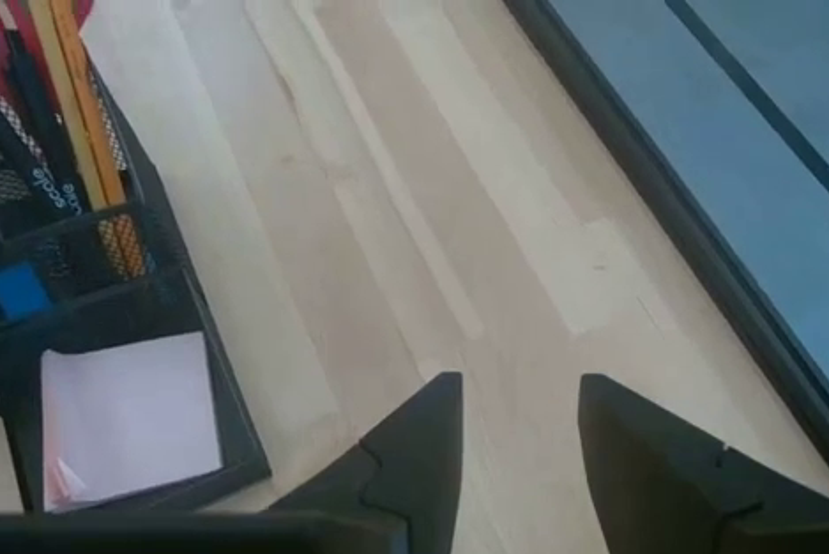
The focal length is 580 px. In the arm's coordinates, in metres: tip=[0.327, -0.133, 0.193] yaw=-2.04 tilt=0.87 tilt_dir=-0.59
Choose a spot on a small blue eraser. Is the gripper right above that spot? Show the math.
Small blue eraser: pixel (16, 292)
Where the gripper would land: (436, 545)
Gap right in the picture ≈ -0.210 m
Gap up in the picture ≈ 0.107 m
Picture right, in the arm's axes = (cos(yaw), sin(yaw)) = (cos(-2.04), sin(-2.04)) = (-0.452, -0.892)
Picture up, in the arm's axes = (-sin(yaw), cos(yaw)) = (0.892, -0.452)
Move = gap right × picture right + gap up × picture up = -0.210 × (-0.452, -0.892) + 0.107 × (0.892, -0.452) = (0.190, 0.139) m
Goal = tip + move = (0.327, -0.133) + (0.190, 0.139) = (0.517, 0.006) m
Distance to move = √(0.190² + 0.139²) = 0.235 m
Lined up (within 0.02 m)? 0.235 ≥ 0.02, so no
